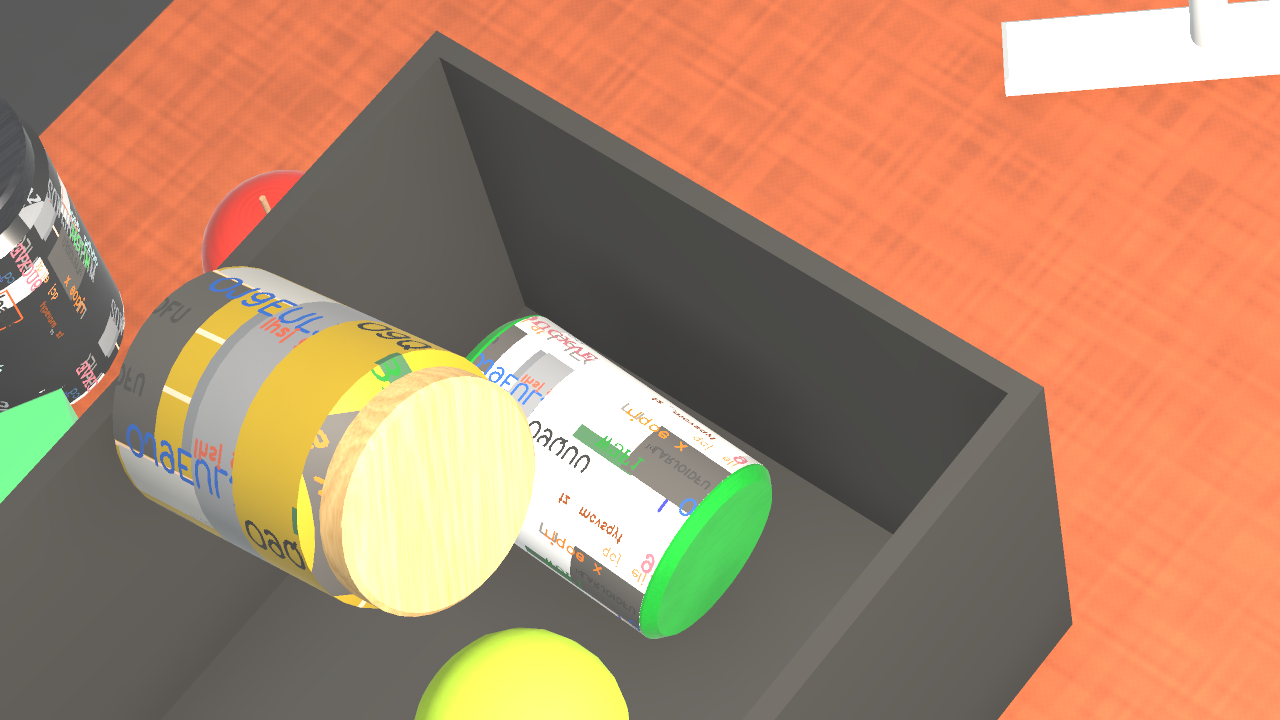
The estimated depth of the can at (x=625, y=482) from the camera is 129 centimeters.
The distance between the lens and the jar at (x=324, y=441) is 116 centimeters.
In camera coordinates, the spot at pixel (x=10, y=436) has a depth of 135 centimeters.
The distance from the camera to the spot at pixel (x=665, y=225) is 127 centimeters.
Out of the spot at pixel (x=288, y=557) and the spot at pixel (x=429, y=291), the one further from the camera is the spot at pixel (x=429, y=291).
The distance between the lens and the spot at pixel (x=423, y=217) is 133 centimeters.
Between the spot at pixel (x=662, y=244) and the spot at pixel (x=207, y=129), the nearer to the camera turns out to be the spot at pixel (x=662, y=244).
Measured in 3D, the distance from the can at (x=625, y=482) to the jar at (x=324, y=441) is 17 centimeters.
